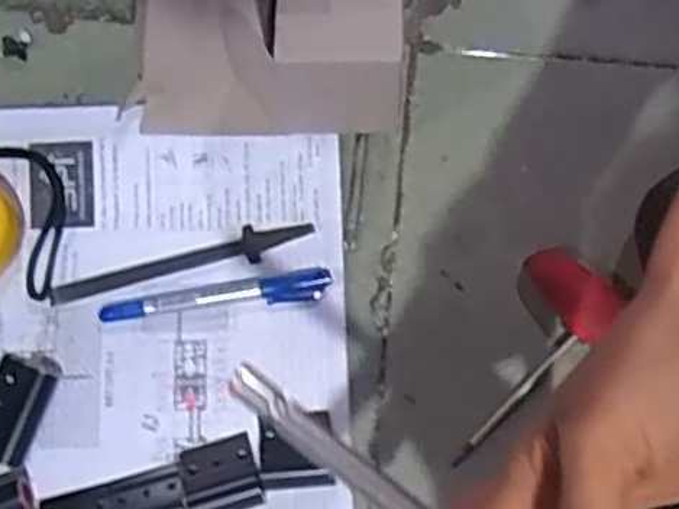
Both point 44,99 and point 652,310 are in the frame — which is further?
point 44,99

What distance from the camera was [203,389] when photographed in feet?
1.626

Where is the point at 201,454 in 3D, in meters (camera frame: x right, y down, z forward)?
(-0.075, 0.109, 0.486)

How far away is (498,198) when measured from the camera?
53.0 centimetres

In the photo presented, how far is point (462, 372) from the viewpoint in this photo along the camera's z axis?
0.506 meters

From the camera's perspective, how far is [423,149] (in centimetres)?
53.7

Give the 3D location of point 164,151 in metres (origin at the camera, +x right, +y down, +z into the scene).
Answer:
(-0.103, -0.061, 0.522)

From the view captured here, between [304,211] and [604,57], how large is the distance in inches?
8.06

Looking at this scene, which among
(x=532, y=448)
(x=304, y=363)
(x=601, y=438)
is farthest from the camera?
(x=304, y=363)

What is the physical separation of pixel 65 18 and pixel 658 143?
0.364m

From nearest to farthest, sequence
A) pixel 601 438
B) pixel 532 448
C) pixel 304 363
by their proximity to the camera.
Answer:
pixel 601 438, pixel 532 448, pixel 304 363

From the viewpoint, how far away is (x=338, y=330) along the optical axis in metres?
0.506

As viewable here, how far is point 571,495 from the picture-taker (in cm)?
28.4

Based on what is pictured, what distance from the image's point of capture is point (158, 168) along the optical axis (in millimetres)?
522

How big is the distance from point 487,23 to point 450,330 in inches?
7.50

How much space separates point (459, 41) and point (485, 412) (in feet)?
0.735

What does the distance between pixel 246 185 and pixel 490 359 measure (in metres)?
0.171

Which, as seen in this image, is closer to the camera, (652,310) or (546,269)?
(652,310)

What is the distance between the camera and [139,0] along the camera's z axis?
544 millimetres

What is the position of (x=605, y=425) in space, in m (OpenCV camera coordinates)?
(0.082, 0.053, 0.282)

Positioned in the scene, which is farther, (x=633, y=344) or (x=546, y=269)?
(x=546, y=269)

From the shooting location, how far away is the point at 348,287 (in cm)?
51.4

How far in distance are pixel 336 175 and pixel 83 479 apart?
0.222 meters
